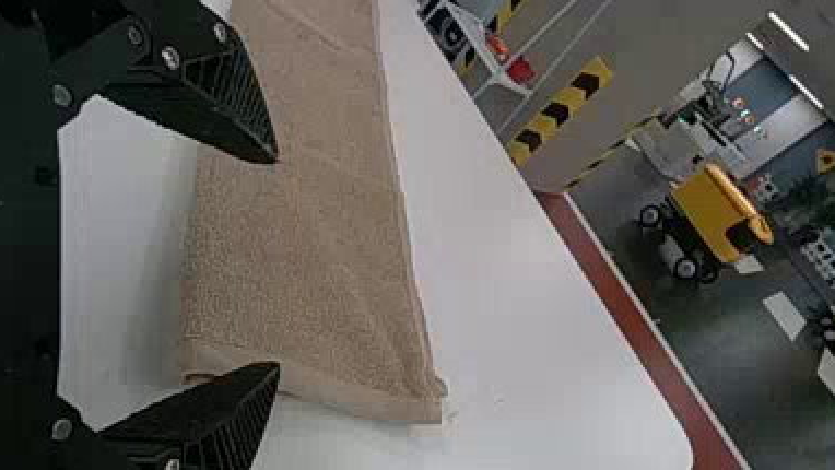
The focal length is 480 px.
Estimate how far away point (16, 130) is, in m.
0.098
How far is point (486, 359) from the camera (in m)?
0.378
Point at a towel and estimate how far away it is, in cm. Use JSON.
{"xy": [300, 291], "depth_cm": 29.0}
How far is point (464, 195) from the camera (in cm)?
51.5
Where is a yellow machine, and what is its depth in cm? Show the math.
Position in the image: (709, 219)
Edge pixels: (678, 187), (730, 263)
Size in pixels = √((730 − 678)² + (263 − 187)²) = 92 px
Real size ≈ 72.4 cm
Depth = focal length × real size ÷ size in pixels = 480 × 72.4 ÷ 92 = 377.7 cm
